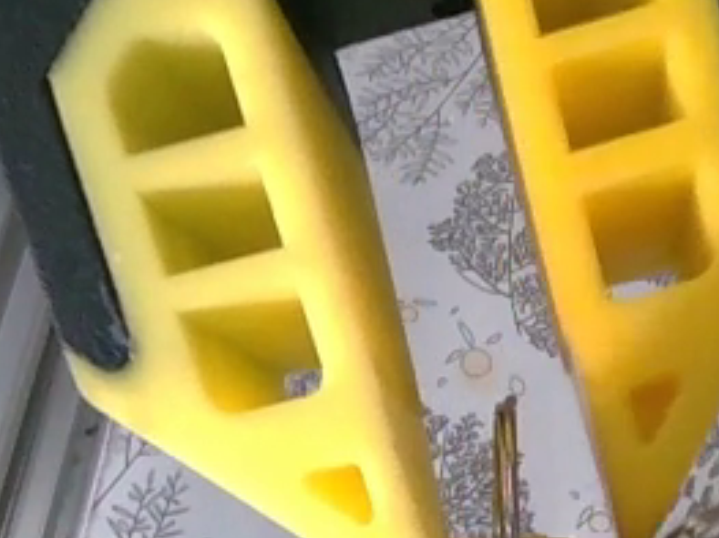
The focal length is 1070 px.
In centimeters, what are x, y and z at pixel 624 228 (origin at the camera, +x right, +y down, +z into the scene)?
(2.5, -0.4, 9.9)

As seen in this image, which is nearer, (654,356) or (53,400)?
(654,356)

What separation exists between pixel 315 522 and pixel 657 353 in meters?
0.035

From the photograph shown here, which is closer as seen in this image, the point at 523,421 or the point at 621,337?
the point at 621,337

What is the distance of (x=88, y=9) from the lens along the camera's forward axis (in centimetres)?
9.9

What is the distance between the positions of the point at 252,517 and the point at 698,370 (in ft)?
0.697

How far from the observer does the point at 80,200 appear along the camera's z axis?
0.325 feet

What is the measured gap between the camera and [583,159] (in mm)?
93

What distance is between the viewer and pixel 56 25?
9.9 cm

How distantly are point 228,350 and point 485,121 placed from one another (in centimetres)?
27.0

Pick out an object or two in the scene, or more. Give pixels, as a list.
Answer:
- keyring (501, 473)

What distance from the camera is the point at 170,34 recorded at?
0.324 feet

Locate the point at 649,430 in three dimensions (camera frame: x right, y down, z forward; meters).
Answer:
(0.026, 0.015, 0.096)

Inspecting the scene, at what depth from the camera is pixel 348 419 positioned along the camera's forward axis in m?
0.097

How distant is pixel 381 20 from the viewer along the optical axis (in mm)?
145

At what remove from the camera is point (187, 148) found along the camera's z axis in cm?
9.8

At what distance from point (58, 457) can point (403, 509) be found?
9.13 inches

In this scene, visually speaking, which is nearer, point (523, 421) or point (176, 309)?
point (176, 309)
